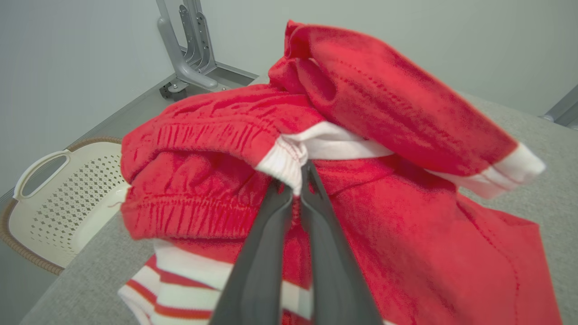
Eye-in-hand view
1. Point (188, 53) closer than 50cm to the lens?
no
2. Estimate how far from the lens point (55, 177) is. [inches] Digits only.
16.2
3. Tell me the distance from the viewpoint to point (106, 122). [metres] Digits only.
0.563
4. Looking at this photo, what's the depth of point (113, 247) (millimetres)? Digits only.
145
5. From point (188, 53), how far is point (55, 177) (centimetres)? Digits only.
52.3
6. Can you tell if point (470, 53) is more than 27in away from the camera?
no
